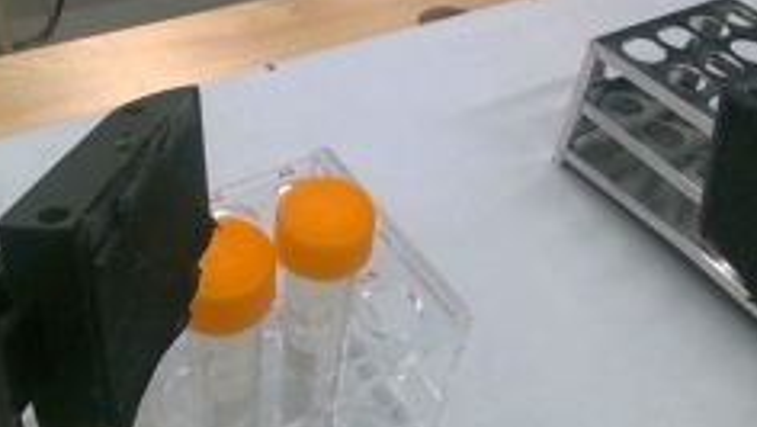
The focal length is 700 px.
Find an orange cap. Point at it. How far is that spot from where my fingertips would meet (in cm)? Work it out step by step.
Where the fingertips would meet: pixel (448, 158), depth ≈ 11.2 cm
Orange cap: pixel (325, 210), depth ≈ 14.5 cm
Forward = object depth - fingertip depth = 14.5 - 11.2 = 3.3 cm
Right of the fingertips ≈ -2.2 cm
Down from the fingertips ≈ 1.3 cm
Total distance = sqrt(forward^2 + right^2 + down^2) = sqrt(3.3^2 + (-2.2)^2 + 1.3^2) = 4.2 cm
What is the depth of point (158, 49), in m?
0.427
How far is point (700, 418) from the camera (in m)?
0.248
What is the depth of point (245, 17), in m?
0.466
